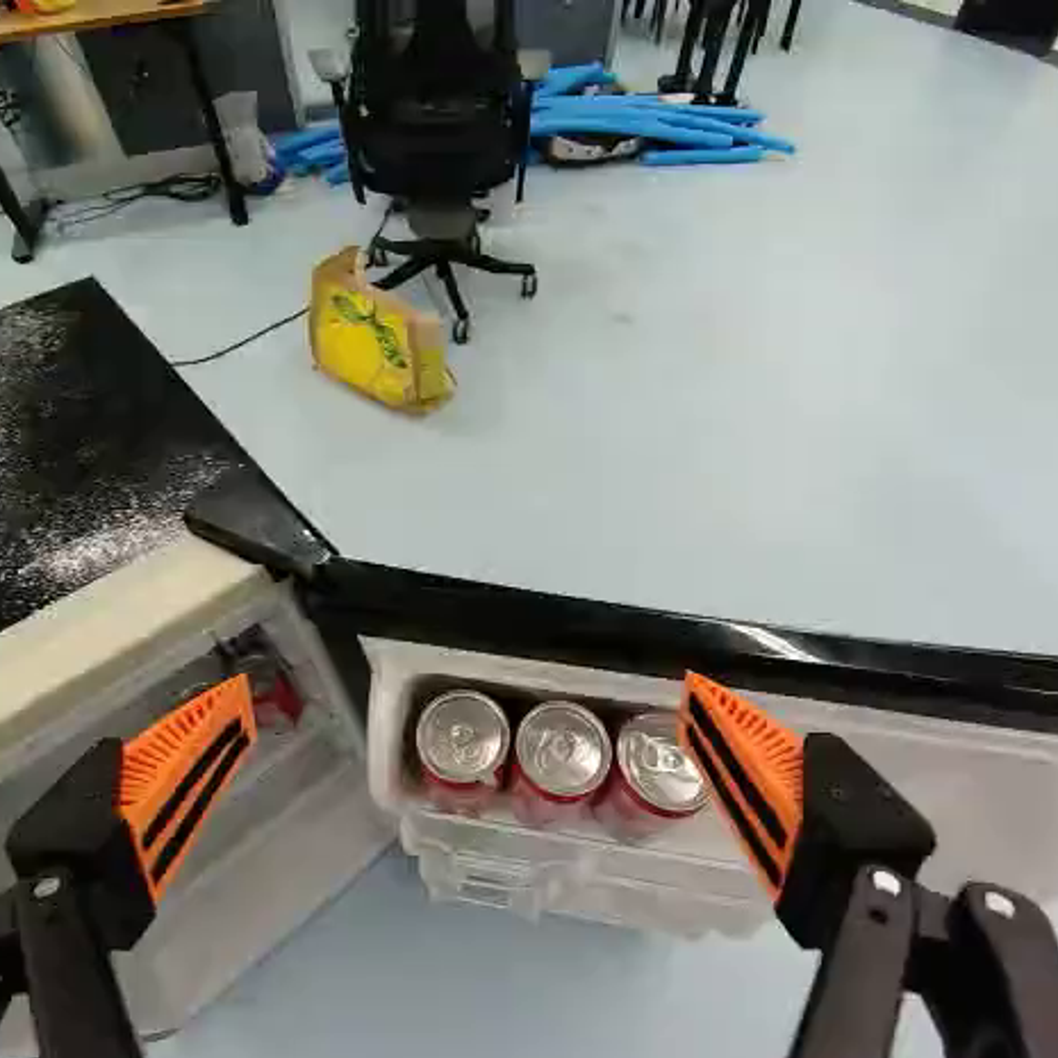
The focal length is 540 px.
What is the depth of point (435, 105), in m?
1.436
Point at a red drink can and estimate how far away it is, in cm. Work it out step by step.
Position in the image: (654, 790)
Edges: (621, 734), (664, 829)
Size in the image = √((664 − 621)² + (829 − 734)²) = 104 px
Physical size ≈ 5.6 cm
Depth = focal length × physical size / size in the image = 540 × 5.6 / 104 = 29.1 cm
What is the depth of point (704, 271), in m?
2.045
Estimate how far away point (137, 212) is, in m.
2.374
